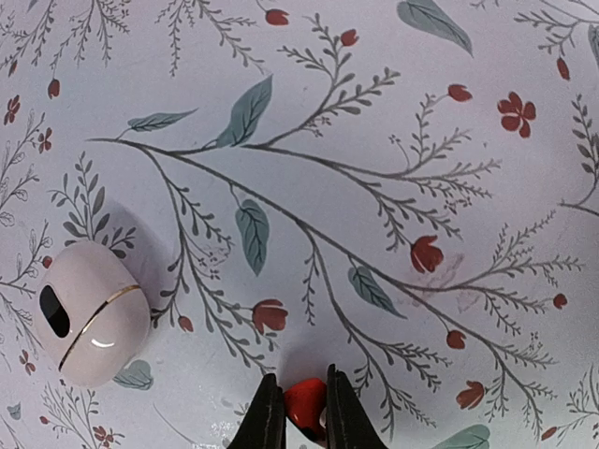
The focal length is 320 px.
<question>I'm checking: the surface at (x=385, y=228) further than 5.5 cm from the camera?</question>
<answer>Yes.</answer>
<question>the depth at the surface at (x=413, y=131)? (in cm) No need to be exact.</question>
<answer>9 cm.</answer>
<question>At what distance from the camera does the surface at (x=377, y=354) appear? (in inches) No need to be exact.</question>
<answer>4 in.</answer>
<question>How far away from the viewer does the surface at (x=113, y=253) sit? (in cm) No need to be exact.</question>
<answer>10 cm.</answer>
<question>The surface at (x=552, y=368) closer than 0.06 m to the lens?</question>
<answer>No.</answer>
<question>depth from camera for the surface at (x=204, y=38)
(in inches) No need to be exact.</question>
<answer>4 in.</answer>
